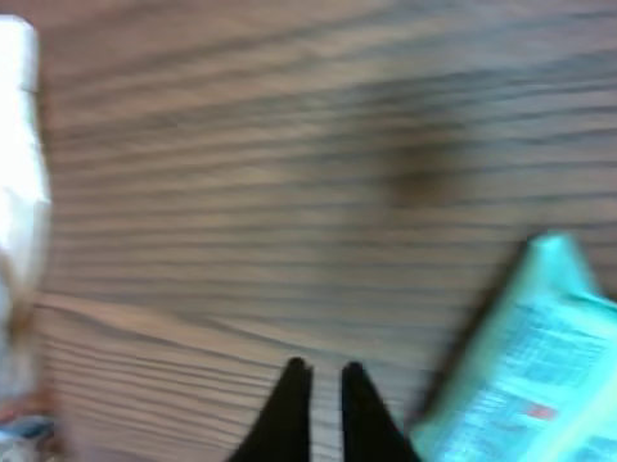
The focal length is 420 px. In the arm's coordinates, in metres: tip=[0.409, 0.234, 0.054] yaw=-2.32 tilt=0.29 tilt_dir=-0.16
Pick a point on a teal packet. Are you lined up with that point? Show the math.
Teal packet: at (599, 372)
Where the gripper would land: (365, 293)
Error right in the image: about 0.071 m
Error up in the image: about -0.012 m
Image right, in the arm's axes = (cos(yaw), sin(yaw)) = (cos(-2.32), sin(-2.32)) = (-0.681, -0.732)
Image up, in the arm's axes = (-sin(yaw), cos(yaw)) = (0.732, -0.681)
Move = error right * image right + error up * image up = 0.071 * (-0.681, -0.732) + (-0.012) * (0.732, -0.681) = (-0.057, -0.044) m
Goal = tip + move = (0.409, 0.234) + (-0.057, -0.044) = (0.352, 0.190) m
Length of the move = sqrt((-0.057)^2 + (-0.044)^2) = 0.072 m
Lined up (within 0.02 m)? 0.072 >= 0.02, so no
